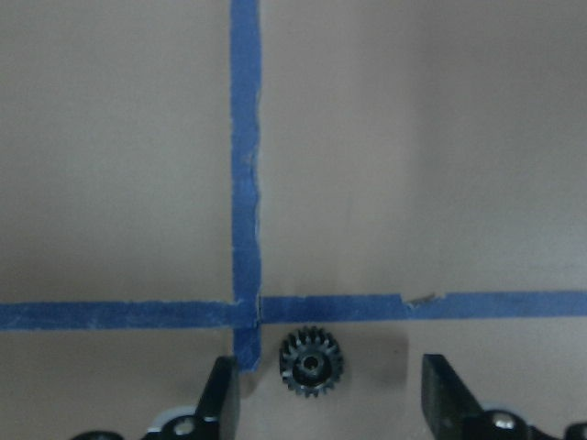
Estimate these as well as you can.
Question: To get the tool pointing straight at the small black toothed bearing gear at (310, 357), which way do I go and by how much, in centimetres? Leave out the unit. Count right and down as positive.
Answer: [-0.7, -0.7]

